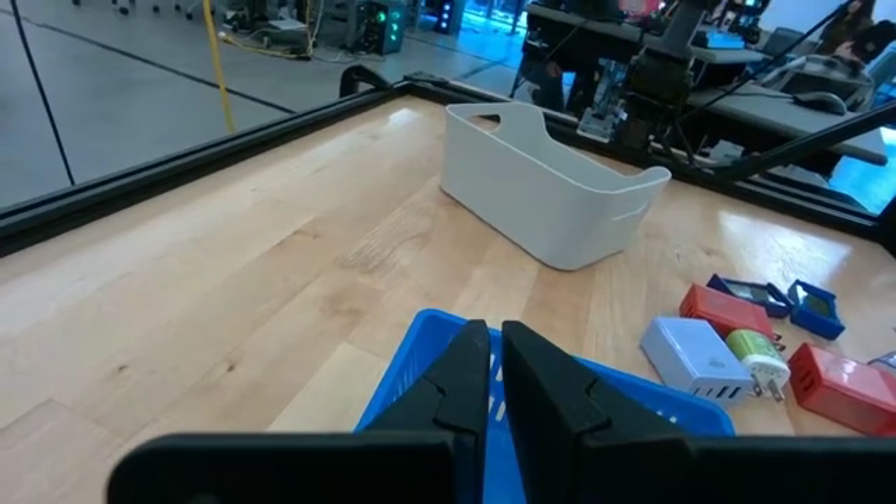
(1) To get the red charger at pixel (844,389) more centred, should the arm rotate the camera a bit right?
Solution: Yes
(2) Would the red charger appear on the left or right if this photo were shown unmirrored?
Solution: Right
